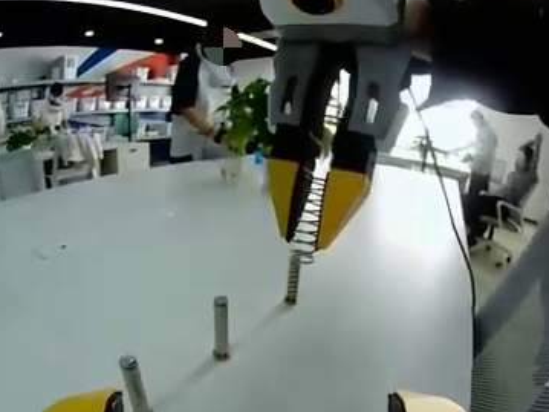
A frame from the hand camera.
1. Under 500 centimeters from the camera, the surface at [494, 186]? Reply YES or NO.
YES
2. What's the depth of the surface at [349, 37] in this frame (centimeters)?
17
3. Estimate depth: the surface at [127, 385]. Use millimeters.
162
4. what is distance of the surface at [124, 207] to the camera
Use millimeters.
710
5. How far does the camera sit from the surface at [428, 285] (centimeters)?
42
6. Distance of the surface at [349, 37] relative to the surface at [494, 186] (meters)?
3.35
